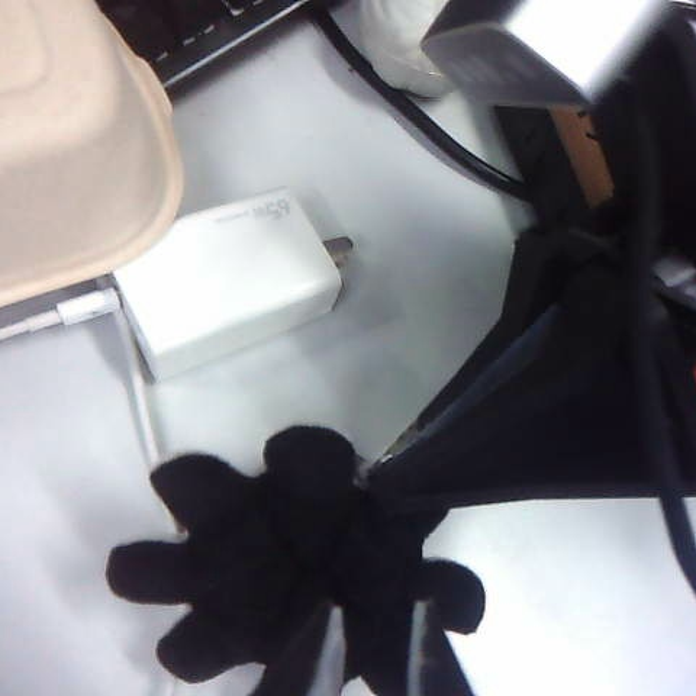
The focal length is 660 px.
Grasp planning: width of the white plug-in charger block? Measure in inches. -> 1.8
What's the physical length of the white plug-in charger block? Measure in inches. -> 2.6
